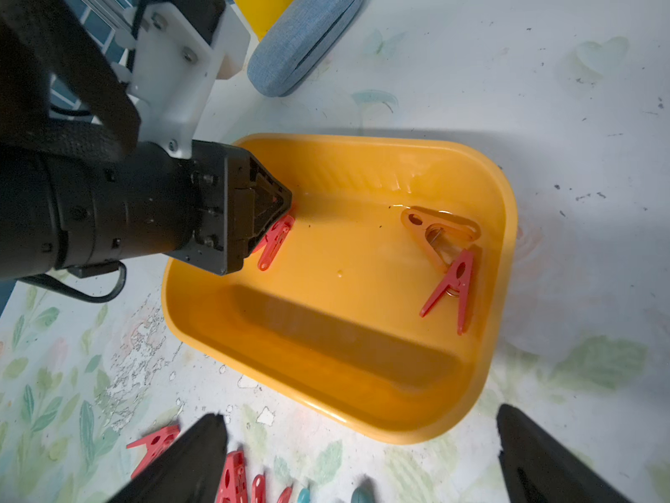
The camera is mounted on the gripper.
What's the depth to the spot at pixel <271, 282>, in inches? Digits only.
Answer: 11
Depth to the red clothespin at <271, 245>, please. Measure in inches. Digits only.
Answer: 11
need distance the orange clothespin at <426, 226> to the red clothespin at <271, 245>
Measure in inches. Digits only.
Answer: 6
How far from the camera would you say the spot at pixel <357, 379> is, in inches? Digits only.
Answer: 8
Which is further into the scene, the spot at pixel <56, 36> or the orange clothespin at <426, 226>?
Answer: orange clothespin at <426, 226>
